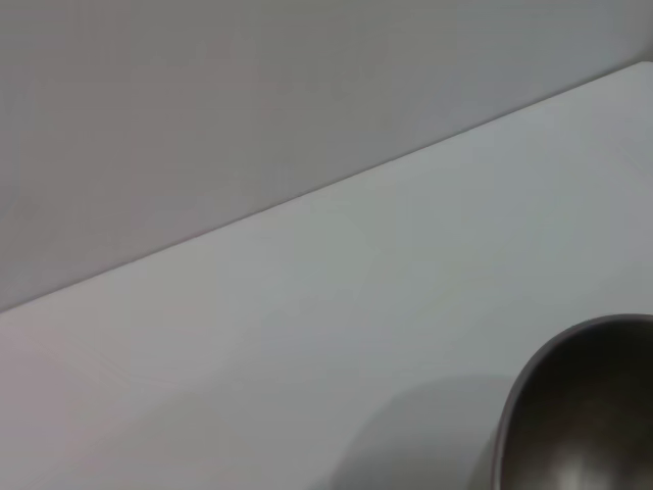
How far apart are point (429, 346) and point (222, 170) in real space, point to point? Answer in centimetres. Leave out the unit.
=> 15.7
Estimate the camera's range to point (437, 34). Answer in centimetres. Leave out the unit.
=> 40.9
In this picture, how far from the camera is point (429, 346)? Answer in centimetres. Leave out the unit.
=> 35.8
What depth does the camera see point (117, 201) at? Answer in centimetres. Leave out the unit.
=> 32.8
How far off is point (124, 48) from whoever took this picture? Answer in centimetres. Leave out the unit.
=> 27.0
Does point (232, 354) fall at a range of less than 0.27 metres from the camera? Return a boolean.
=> False
